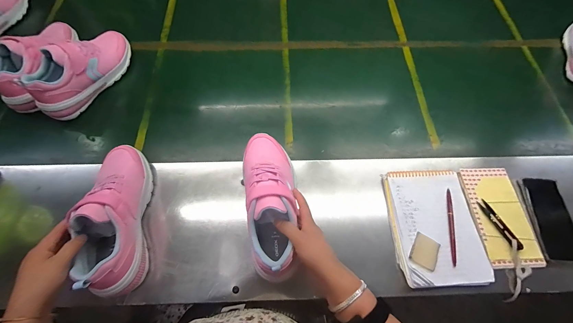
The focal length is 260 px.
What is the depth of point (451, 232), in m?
0.48
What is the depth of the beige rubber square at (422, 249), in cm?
46.8
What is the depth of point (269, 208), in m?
0.39
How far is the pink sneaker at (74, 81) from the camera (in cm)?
61.8
